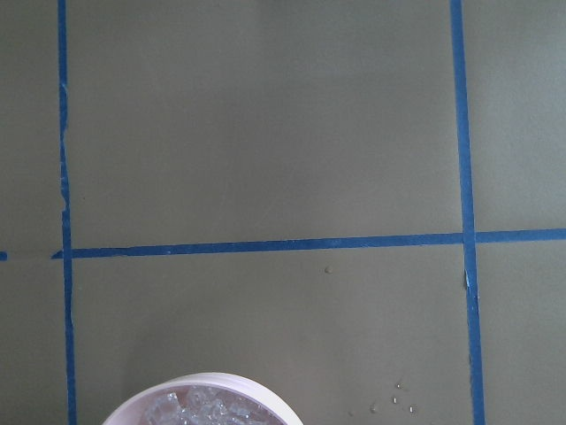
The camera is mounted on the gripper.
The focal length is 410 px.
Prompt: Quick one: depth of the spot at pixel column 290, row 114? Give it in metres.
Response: Depth: 0.400 m.

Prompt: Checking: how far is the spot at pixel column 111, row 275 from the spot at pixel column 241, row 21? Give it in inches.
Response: It comes to 11.4 in.

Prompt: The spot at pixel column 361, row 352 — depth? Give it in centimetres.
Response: Looks like 38.7 cm.

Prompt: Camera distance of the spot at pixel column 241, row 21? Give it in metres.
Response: Roughly 0.409 m.

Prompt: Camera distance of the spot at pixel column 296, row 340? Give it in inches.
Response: Its depth is about 15.6 in.

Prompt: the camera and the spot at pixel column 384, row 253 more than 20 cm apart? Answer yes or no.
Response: Yes.

